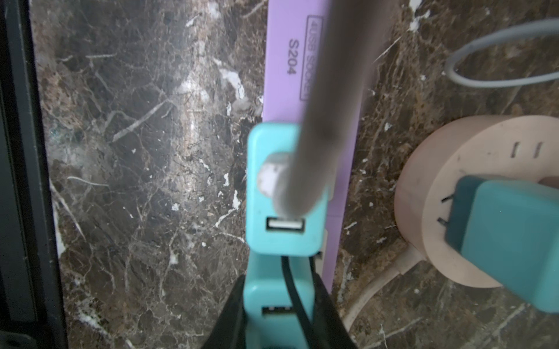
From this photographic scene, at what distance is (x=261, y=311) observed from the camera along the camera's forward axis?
2.75 inches

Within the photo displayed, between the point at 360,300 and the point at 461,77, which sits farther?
the point at 360,300

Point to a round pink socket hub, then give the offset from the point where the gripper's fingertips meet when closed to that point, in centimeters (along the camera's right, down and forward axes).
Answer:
(429, 187), offset (8.6, -4.2, 1.6)

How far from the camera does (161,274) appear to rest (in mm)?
153

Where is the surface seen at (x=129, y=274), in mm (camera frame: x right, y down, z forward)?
(-117, 75, 153)

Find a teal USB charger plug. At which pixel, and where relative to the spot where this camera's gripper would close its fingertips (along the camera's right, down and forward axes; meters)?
(260, 287), offset (-0.006, -0.013, -0.026)

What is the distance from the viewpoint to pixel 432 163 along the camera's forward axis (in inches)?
4.49

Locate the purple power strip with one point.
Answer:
(279, 99)

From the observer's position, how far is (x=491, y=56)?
0.394ft

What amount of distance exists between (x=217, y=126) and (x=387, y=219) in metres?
0.14

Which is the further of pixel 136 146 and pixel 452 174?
pixel 136 146

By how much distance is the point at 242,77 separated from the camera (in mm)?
121

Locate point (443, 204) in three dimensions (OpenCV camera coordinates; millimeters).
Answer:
(94, 17, 112)

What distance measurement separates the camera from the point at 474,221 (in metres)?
0.10

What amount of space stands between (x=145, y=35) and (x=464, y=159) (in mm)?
192

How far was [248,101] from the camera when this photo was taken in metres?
0.12

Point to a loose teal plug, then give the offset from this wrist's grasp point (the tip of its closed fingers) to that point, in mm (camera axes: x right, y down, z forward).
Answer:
(508, 241), offset (98, -23, -11)

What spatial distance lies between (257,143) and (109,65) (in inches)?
4.87

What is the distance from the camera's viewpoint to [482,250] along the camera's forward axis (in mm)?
93

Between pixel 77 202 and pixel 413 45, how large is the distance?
0.24 m
